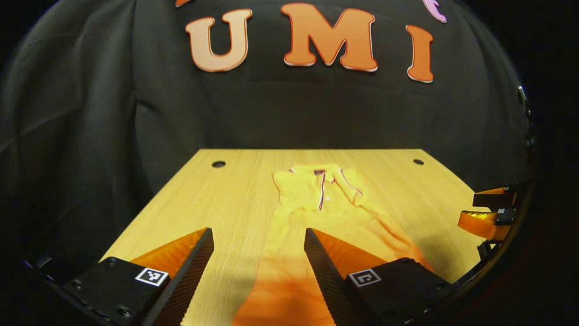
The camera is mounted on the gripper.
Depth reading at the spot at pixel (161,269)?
0.065 m

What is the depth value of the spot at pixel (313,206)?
0.457 m

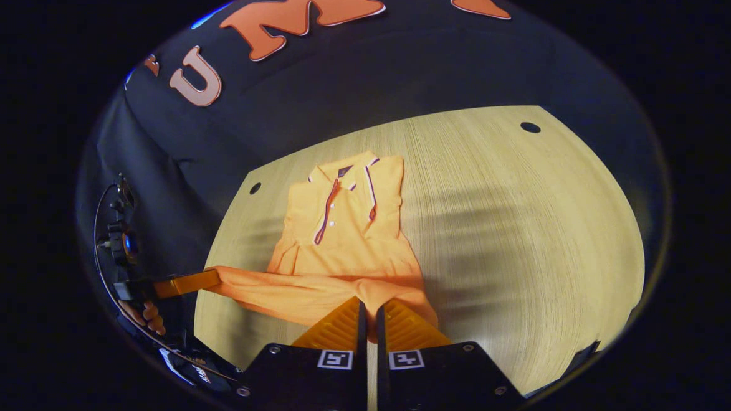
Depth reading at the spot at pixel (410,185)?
0.347 m

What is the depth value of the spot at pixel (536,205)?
0.224 m

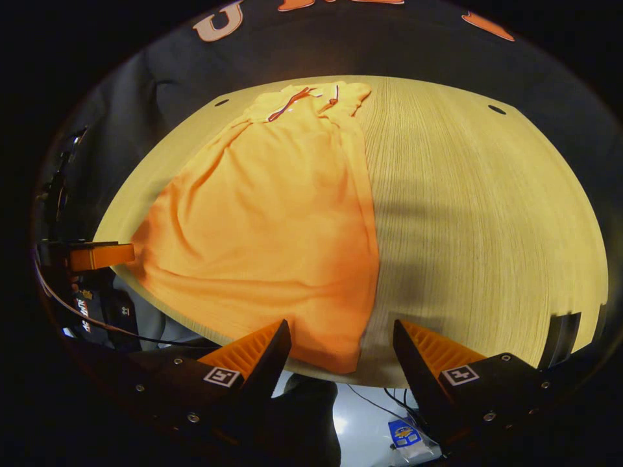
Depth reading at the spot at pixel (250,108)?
0.361 m

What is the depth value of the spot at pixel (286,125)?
0.287 m

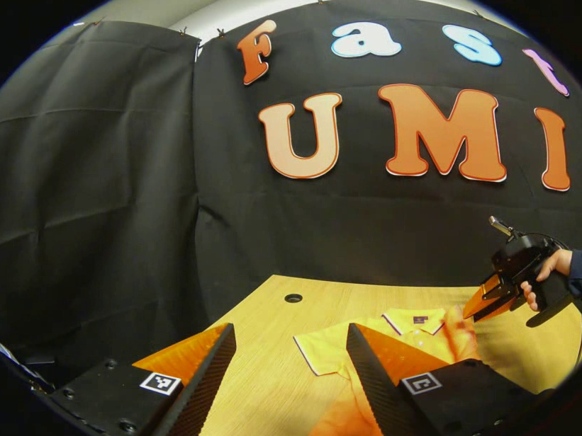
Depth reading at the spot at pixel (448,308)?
0.487 m

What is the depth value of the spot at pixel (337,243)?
0.748 m

